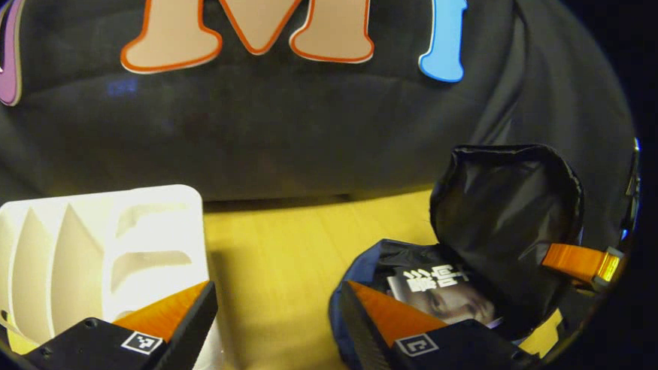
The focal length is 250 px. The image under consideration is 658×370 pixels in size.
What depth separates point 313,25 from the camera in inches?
9.86

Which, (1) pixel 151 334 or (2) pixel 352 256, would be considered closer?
(1) pixel 151 334

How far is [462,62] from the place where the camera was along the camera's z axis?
1.274ft

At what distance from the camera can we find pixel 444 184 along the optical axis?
0.311 metres

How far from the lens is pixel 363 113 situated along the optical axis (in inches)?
14.77

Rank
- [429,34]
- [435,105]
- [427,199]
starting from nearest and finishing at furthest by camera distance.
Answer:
[429,34]
[435,105]
[427,199]

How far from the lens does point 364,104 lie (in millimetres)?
363

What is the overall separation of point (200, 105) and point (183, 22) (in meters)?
0.131

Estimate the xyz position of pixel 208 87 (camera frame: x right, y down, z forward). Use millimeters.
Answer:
(-147, -143, 254)

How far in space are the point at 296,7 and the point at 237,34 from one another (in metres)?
0.087

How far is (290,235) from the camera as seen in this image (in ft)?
1.421

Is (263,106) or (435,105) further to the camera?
(435,105)

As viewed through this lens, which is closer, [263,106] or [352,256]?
[263,106]

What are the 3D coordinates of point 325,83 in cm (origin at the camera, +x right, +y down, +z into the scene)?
(0.1, -16.2, 31.6)

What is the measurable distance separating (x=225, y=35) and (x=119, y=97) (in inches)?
6.51

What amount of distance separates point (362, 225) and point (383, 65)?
1.142 feet

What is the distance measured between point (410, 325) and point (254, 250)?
13.61 inches

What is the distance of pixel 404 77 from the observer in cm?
35.8

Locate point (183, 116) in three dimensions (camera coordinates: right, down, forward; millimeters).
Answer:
(-189, -104, 264)

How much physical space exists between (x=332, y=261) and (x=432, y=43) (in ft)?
1.572

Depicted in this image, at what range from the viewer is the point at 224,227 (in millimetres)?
410

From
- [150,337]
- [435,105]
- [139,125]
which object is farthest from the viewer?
[435,105]

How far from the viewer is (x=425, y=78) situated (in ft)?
1.247
